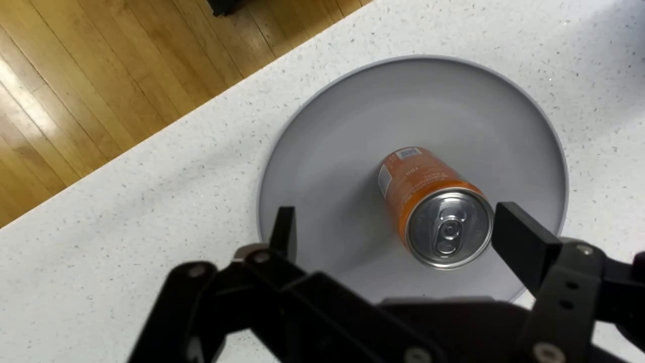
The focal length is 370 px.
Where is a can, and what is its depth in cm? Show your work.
Position in the image: (440, 207)
Edges: (403, 245), (458, 173)
Apparent span = √((458 - 403)² + (245 - 173)²) = 91 px
Real span ≈ 5.3 cm
Distance from the camera = focal length × real span / apparent span = 370 × 5.3 / 91 = 21.5 cm
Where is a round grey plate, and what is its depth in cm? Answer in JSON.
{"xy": [433, 102], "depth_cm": 29.4}
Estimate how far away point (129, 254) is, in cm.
32.7
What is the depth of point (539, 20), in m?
0.280
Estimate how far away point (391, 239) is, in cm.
33.1
